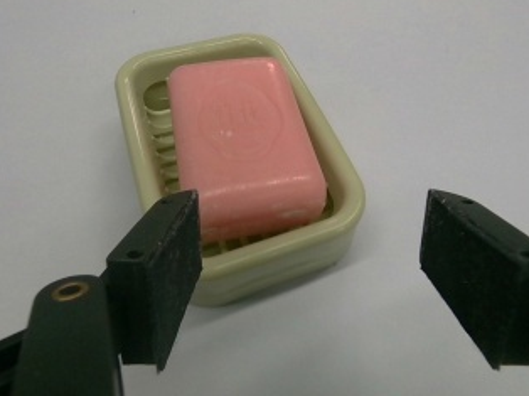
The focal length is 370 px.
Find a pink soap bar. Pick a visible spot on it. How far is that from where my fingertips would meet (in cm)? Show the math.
Where the fingertips would meet: pixel (306, 214), depth ≈ 11.2 cm
Pink soap bar: pixel (246, 160), depth ≈ 13.4 cm
Ahead = object depth − fingertip depth = 13.4 − 11.2 = 2.2 cm
Right of the fingertips ≈ -2.0 cm
Down from the fingertips ≈ -1.8 cm
Straight-line distance = √(ahead² + right² + down²) = √(2.2² + (-2.0)² + (-1.8)²) = 3.5 cm
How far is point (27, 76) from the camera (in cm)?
21.1
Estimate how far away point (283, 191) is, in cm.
13.1
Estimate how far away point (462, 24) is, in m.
0.26
